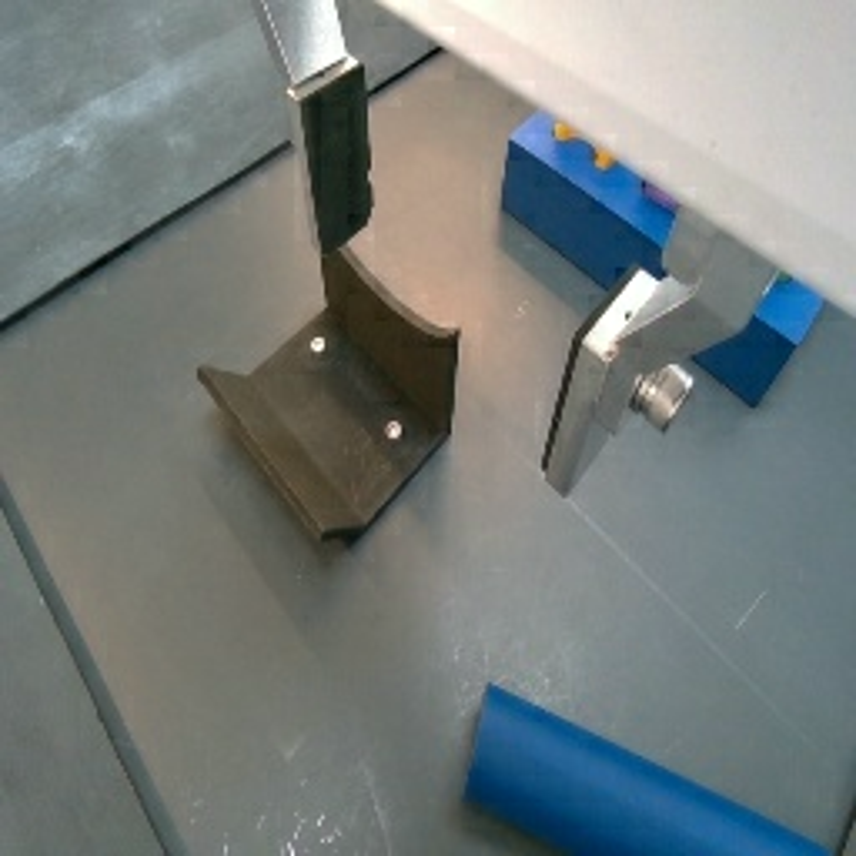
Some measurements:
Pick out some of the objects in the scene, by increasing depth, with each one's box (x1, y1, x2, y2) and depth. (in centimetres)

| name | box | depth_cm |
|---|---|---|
| blue cylinder | [465, 685, 829, 856] | 22.2 |
| black plastic bracket | [197, 251, 458, 538] | 34.6 |
| blue rectangular block | [502, 114, 823, 405] | 37.8 |
| yellow peg | [595, 147, 615, 171] | 38.9 |
| yellow peg | [552, 120, 575, 140] | 40.4 |

